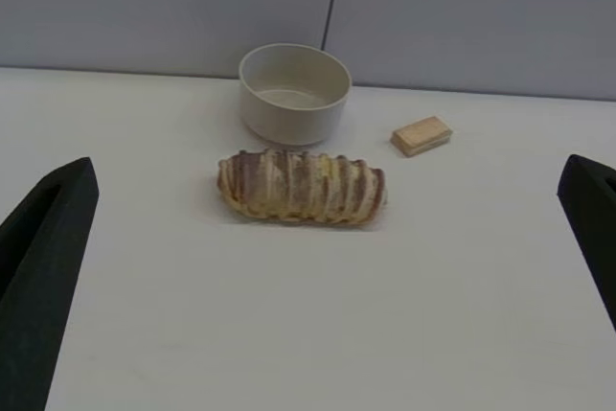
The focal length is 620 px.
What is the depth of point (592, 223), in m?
0.114
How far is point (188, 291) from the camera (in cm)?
49.0
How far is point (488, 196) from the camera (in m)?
0.616
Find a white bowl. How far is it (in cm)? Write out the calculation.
Location: (295, 79)
Edges: (240, 94), (348, 94)
Apparent span = 348 - 240 = 108 px
Physical span ≈ 11.1 cm
Depth = focal length * physical span / apparent span = 620 * 11.1 / 108 = 63.7 cm
